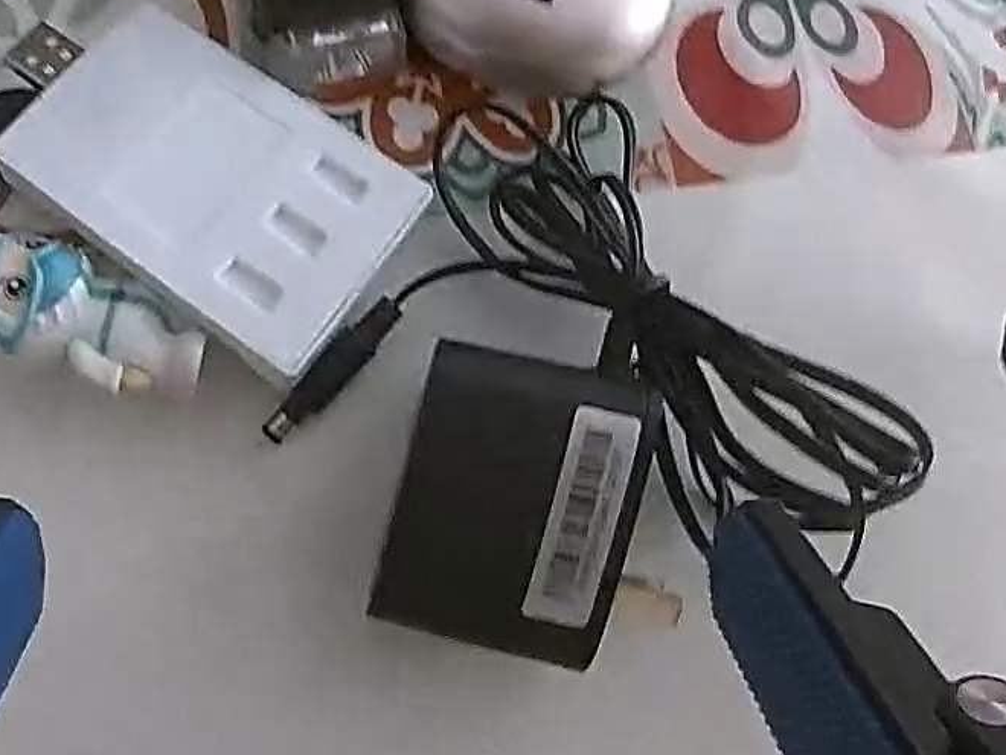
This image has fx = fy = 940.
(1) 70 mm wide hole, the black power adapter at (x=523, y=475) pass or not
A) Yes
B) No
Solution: A
